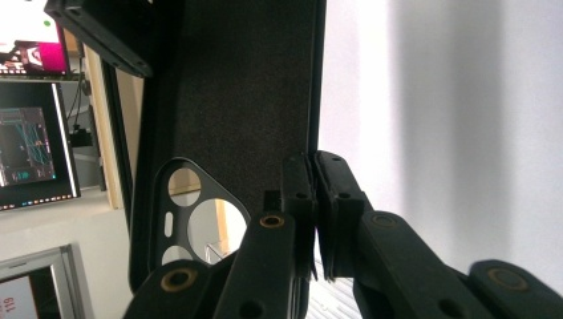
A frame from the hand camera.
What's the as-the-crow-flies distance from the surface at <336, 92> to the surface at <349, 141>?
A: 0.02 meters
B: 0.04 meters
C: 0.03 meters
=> B: 0.04 meters
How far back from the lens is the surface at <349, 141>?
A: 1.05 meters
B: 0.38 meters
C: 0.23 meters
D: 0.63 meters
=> C: 0.23 meters
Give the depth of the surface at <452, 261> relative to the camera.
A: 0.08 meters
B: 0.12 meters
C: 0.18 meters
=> C: 0.18 meters
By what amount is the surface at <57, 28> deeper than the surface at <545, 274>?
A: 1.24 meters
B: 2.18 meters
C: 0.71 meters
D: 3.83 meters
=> A: 1.24 meters
